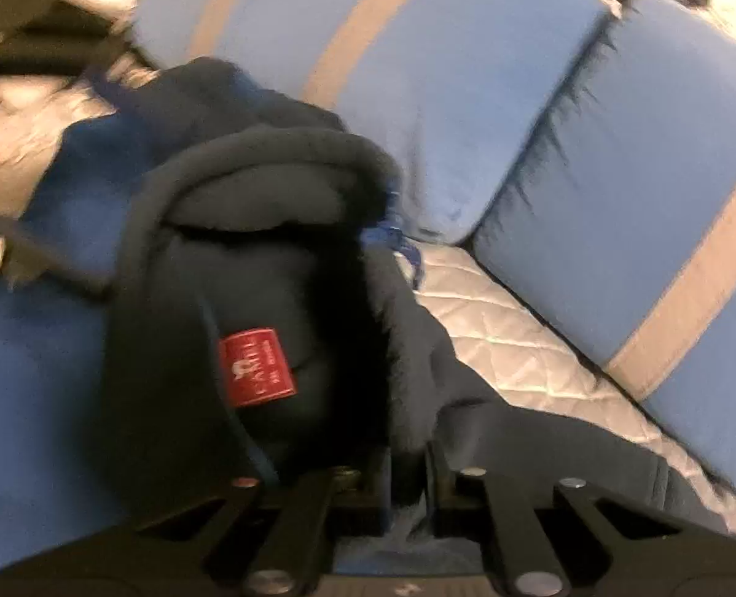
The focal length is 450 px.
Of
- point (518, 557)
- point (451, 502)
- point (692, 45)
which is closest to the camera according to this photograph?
point (518, 557)

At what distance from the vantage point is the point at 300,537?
0.063 metres

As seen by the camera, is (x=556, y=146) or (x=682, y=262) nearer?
(x=682, y=262)

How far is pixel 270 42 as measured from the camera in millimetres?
434

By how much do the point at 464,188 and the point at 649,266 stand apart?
166 mm

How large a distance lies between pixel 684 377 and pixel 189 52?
634 millimetres

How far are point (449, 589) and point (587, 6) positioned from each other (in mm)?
464

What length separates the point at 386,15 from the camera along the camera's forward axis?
1.235 ft

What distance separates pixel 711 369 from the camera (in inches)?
10.84

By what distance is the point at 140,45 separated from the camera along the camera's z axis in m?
0.522

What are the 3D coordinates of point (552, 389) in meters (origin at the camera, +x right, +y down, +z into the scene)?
(0.144, 0.070, 0.334)

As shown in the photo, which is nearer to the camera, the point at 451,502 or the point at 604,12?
the point at 451,502

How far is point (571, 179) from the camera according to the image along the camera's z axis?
330 millimetres

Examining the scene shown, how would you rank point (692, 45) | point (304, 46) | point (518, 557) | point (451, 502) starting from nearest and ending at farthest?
point (518, 557), point (451, 502), point (692, 45), point (304, 46)

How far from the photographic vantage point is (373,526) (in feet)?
0.273

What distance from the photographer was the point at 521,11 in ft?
1.115

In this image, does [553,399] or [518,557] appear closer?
[518,557]

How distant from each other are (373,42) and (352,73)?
0.036 meters

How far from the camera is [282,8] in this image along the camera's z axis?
16.49 inches

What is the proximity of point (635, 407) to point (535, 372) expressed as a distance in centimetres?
10.8

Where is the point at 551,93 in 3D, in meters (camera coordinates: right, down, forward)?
(0.155, -0.183, 0.351)

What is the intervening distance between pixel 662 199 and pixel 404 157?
0.219m

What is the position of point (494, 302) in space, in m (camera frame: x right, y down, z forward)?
(0.112, 0.002, 0.396)
